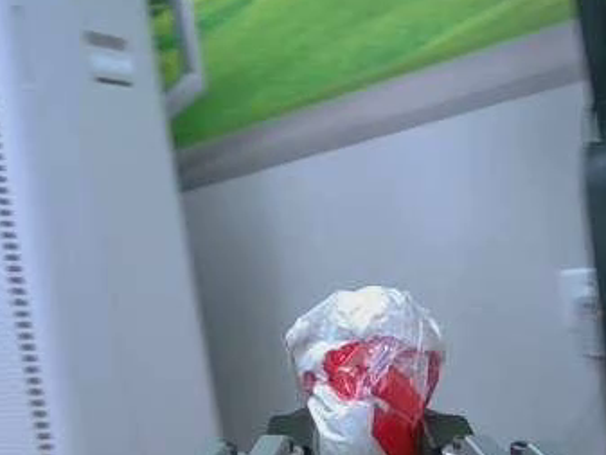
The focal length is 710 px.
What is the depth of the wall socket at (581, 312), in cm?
98.6
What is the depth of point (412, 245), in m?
1.131
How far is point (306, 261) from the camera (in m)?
1.254
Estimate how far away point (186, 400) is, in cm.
102.9
